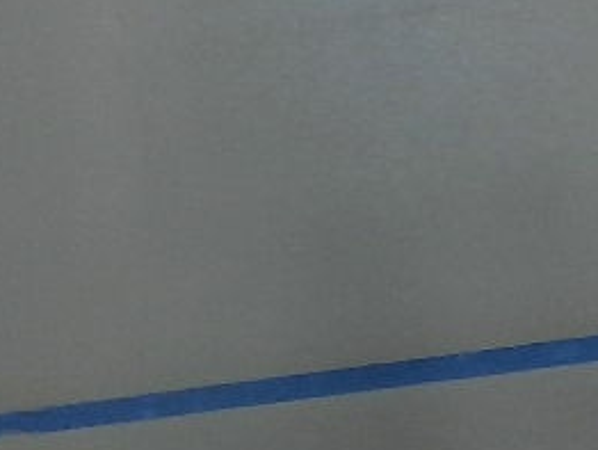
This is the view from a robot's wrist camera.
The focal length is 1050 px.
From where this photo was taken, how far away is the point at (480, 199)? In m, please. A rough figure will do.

Depth: 0.44 m.

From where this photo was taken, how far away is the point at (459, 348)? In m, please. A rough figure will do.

Depth: 0.42 m.

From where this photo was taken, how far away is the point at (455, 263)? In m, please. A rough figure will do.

Depth: 0.43 m.

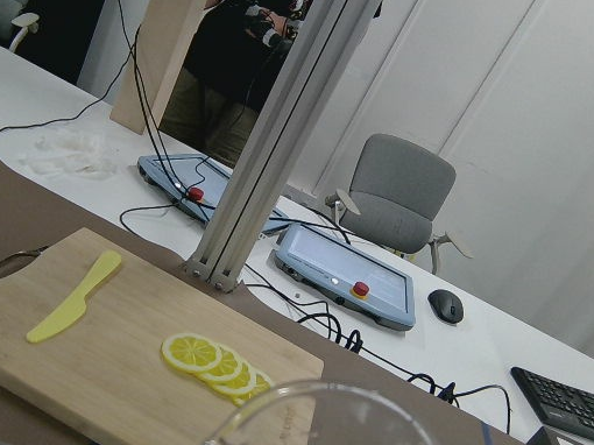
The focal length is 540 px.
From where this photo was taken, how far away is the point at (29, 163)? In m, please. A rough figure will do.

Depth: 0.94 m.

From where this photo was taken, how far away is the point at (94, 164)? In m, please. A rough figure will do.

Depth: 1.02 m.

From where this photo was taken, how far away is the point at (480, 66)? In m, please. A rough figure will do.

Depth: 2.35 m.

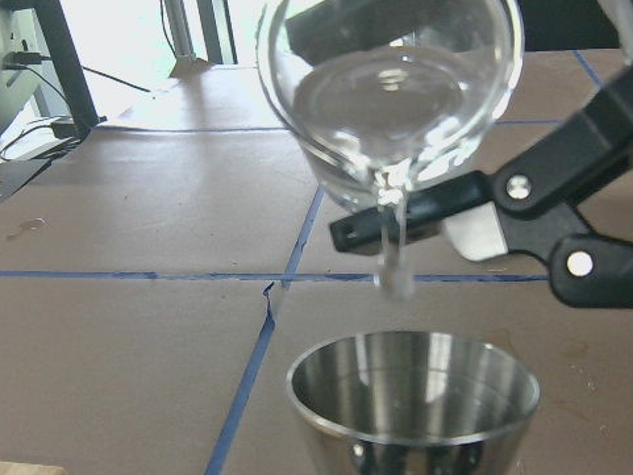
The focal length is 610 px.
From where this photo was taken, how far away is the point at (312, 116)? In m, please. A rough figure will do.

Depth: 0.13 m.

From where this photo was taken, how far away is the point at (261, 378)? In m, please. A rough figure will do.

Depth: 0.46 m.

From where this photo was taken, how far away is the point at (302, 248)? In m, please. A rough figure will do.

Depth: 0.62 m.

